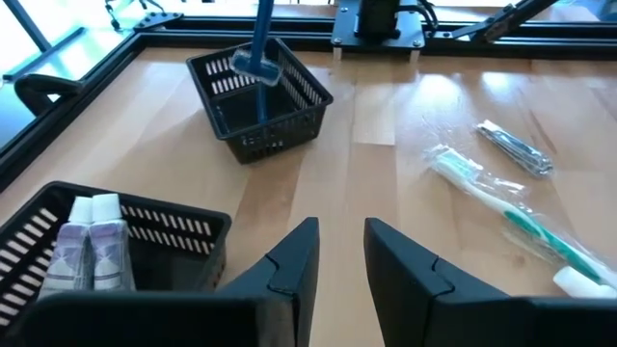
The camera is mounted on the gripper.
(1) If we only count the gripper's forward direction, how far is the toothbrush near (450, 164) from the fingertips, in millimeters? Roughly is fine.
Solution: 185 mm.
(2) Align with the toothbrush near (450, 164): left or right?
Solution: Right.
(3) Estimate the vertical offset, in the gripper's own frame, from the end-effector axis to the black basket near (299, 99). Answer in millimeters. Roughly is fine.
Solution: 17 mm up.
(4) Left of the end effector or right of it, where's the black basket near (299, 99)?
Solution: Left.
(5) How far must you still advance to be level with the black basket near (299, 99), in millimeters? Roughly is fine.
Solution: 254 mm.
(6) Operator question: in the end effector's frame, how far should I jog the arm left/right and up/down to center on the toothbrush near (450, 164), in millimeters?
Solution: 121 mm right, then 34 mm down.
